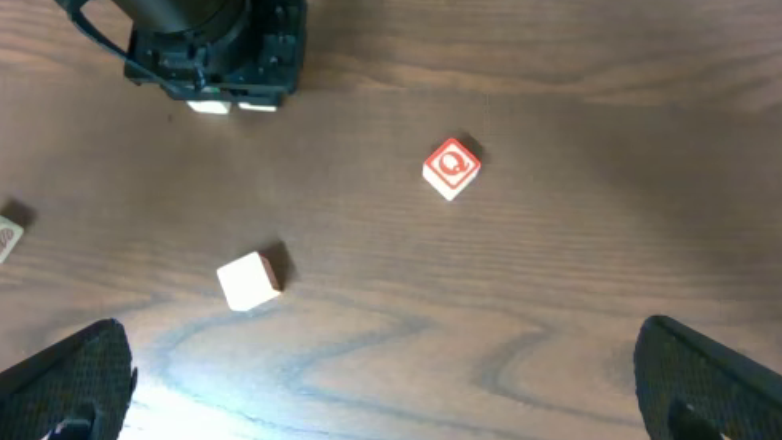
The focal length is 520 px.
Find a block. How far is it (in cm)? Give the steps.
Pixel: (452, 165)
Edge pixels: (434, 185), (469, 150)
Size in pixels = √((469 − 434)² + (185 − 150)²) = 49 px
Physical size ≈ 3.6 cm
Depth = focal length × physical size ÷ size in pixels = 520 × 3.6 ÷ 49 = 38.2 cm
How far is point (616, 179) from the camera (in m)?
0.39
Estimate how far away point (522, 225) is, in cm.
38.7
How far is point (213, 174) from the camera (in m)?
0.41
